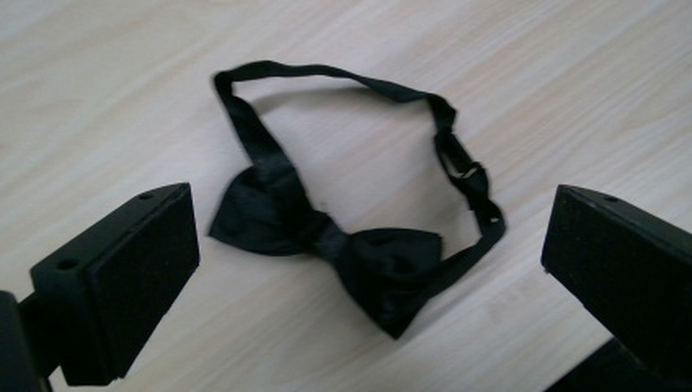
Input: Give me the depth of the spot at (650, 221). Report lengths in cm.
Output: 7.1 cm.
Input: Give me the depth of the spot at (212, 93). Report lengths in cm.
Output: 18.0 cm.
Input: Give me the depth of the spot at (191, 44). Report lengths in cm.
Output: 18.6 cm.
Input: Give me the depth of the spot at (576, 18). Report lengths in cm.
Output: 18.2 cm.
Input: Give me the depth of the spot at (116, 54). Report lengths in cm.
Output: 18.6 cm.
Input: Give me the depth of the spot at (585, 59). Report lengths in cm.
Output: 17.8 cm.
